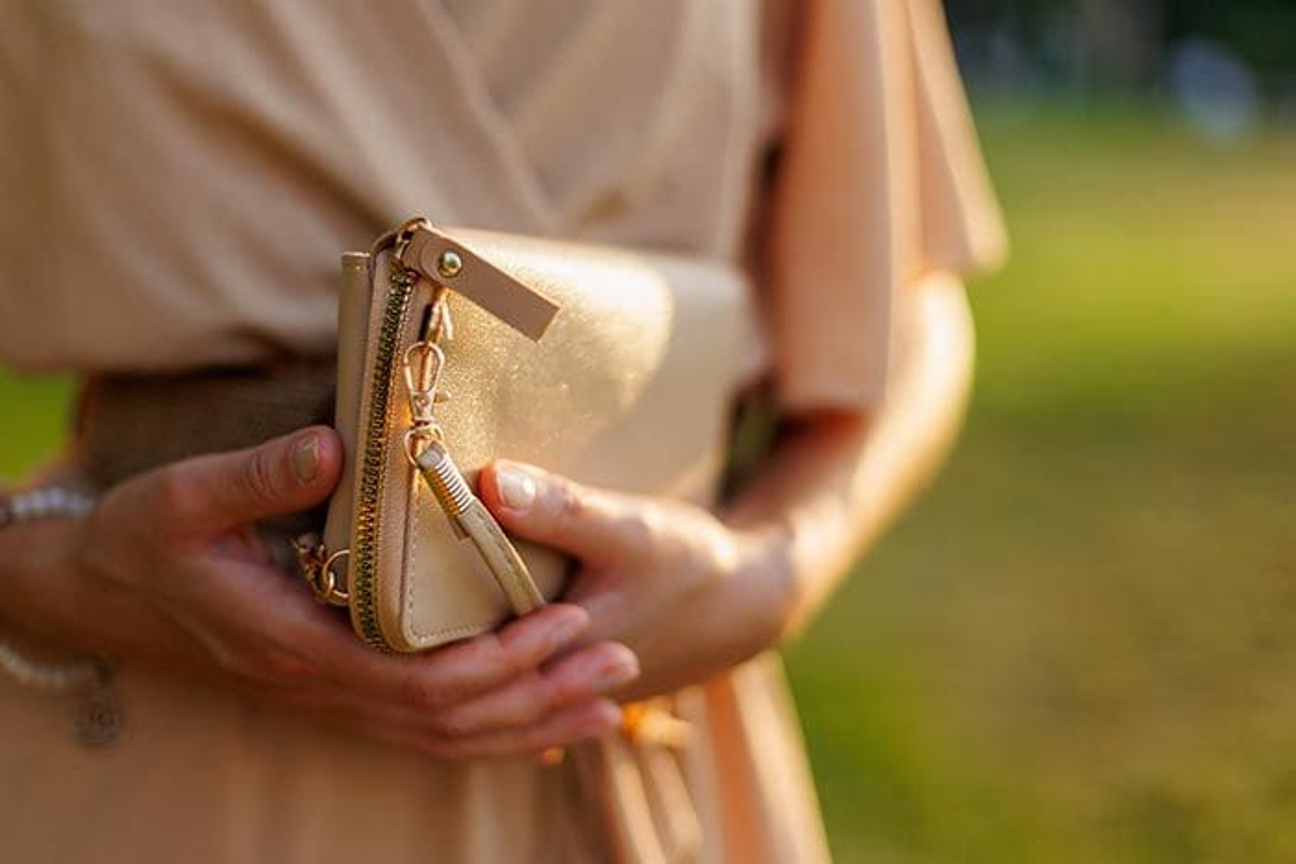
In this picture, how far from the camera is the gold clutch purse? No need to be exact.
Roughly 891 millimeters.
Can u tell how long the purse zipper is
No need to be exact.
Roughly 114 millimeters.
